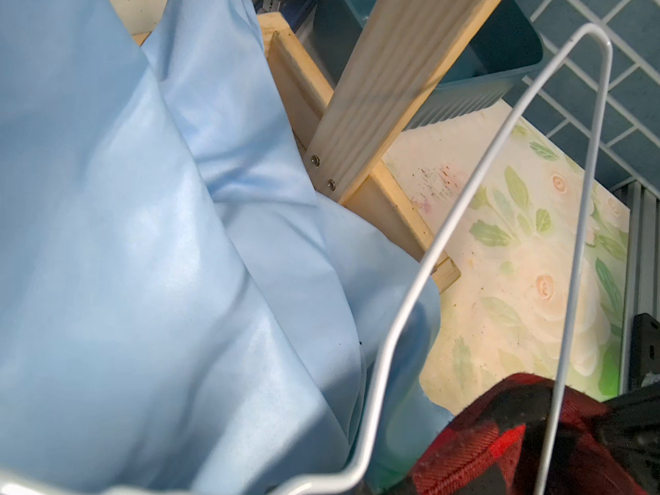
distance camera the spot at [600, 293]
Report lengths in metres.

0.41 metres

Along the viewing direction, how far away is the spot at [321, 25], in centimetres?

34 centimetres

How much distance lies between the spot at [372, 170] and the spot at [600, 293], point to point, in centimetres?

34 centimetres

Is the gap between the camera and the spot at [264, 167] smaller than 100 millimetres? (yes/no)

No

